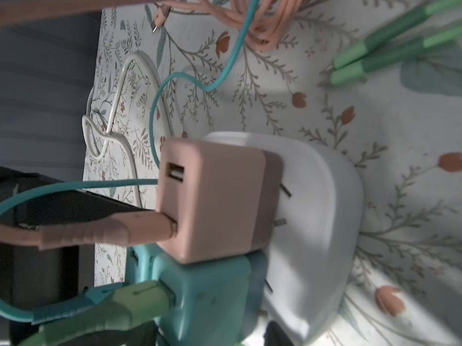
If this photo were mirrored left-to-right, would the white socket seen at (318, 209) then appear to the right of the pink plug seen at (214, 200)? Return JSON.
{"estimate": "no"}
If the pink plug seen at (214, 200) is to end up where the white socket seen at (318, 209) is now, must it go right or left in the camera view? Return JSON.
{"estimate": "right"}
